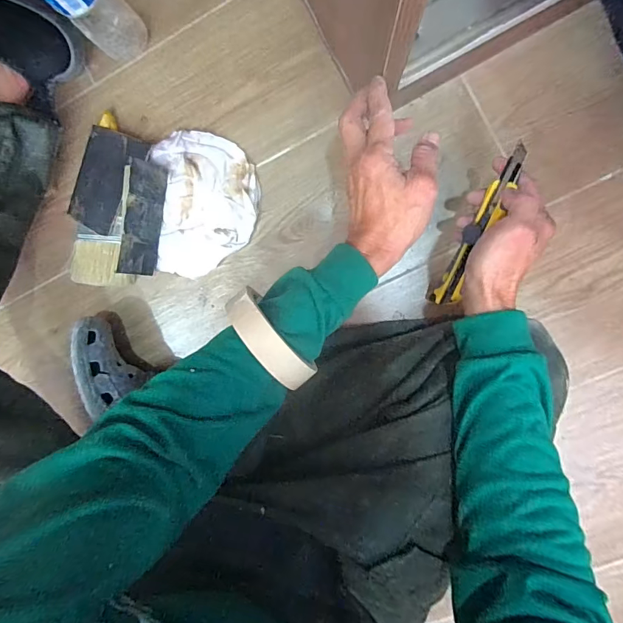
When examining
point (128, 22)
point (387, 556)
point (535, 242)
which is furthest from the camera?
point (128, 22)

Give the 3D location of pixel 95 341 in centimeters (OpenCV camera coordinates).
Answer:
(-25.0, 3.2, 47.1)

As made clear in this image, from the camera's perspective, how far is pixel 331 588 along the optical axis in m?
0.427

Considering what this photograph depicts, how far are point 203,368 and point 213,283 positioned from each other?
224 millimetres

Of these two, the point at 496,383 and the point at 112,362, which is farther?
the point at 112,362

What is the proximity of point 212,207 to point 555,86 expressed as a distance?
41.6cm

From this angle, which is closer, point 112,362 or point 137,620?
point 137,620

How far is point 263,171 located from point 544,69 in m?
0.337

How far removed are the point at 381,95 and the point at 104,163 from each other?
1.150ft

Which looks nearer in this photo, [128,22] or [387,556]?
[387,556]

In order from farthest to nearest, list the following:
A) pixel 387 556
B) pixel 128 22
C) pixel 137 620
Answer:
pixel 128 22
pixel 387 556
pixel 137 620

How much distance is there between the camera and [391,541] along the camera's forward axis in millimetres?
415

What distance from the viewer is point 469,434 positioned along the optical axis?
0.390 meters

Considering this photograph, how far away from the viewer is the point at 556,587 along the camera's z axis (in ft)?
1.117

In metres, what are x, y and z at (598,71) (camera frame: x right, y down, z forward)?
(0.311, -0.267, 0.472)

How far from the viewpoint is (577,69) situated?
0.475 metres

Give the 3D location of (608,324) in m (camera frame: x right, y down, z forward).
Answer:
(0.325, 0.009, 0.513)

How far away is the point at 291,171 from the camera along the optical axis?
1.666 feet

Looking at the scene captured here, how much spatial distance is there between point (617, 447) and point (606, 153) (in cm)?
32.6

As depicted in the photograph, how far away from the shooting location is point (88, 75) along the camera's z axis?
1.625 ft

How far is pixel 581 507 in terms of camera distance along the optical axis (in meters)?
0.547

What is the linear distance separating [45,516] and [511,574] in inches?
12.57

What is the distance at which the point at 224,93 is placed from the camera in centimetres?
49.6
